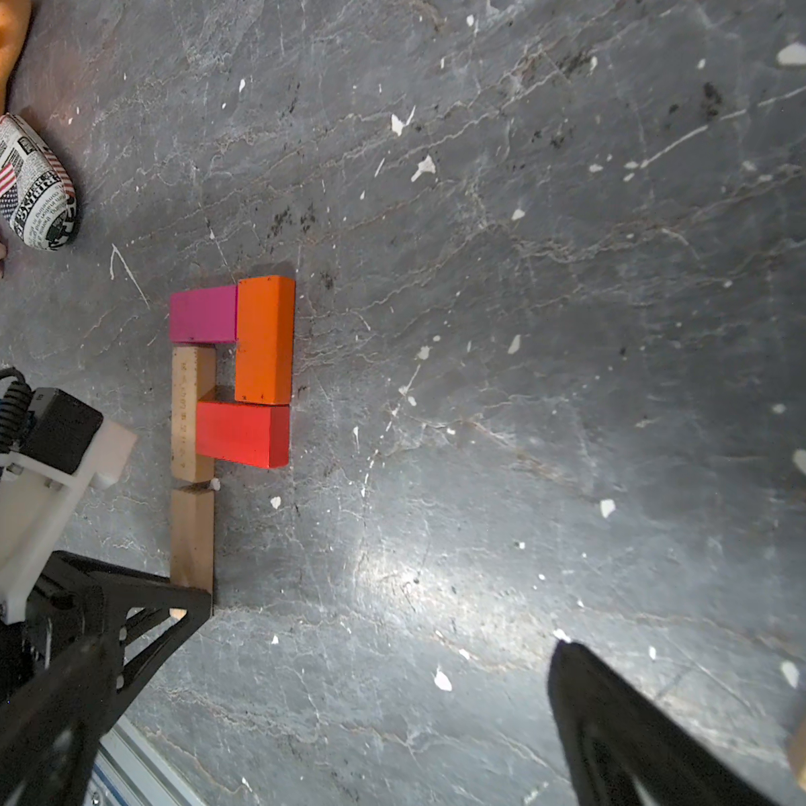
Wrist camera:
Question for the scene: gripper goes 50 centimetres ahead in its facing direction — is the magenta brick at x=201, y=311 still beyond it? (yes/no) no
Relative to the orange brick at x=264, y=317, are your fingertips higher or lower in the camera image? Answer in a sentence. In the camera image, the fingertips appear lower than the orange brick at x=264, y=317.
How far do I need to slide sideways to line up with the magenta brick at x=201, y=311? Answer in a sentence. The lateral offset of the magenta brick at x=201, y=311 from the gripper fingertips is 7.9 centimetres to the left.
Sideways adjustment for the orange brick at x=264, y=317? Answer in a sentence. I need to move sideways to line up with the orange brick at x=264, y=317, and the move is 3.9 centimetres to the left.
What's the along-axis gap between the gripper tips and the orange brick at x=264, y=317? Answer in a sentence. For the fingertips to be even with the orange brick at x=264, y=317, the arm must advance 15.9 centimetres.
